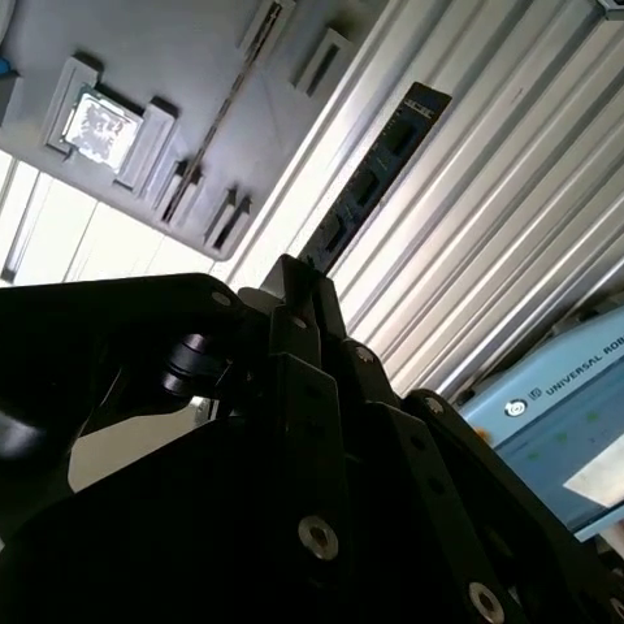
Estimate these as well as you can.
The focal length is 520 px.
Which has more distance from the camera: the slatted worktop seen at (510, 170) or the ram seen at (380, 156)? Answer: the slatted worktop
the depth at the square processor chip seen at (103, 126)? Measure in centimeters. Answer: about 29.7 centimeters
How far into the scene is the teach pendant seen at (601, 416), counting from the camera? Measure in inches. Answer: about 15.8 inches
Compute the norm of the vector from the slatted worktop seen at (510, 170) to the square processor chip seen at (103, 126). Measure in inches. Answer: about 10.1 inches
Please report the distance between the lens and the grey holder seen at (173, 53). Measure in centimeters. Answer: about 28.8 centimeters
